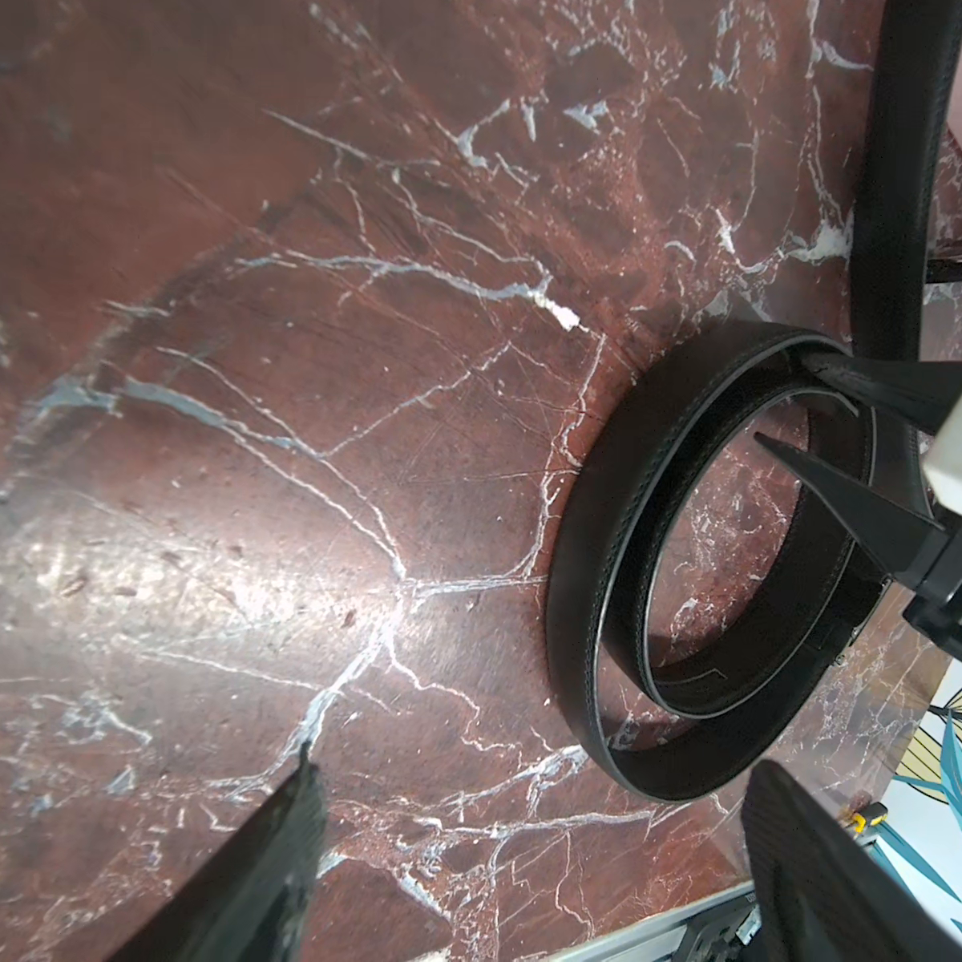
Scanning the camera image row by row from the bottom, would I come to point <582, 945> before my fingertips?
Yes.
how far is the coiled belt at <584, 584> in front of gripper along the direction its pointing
10.3 cm.
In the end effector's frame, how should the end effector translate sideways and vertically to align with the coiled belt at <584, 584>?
Right by 1.8 cm, down by 3.8 cm.
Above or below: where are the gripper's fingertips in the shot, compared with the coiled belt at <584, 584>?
Below.
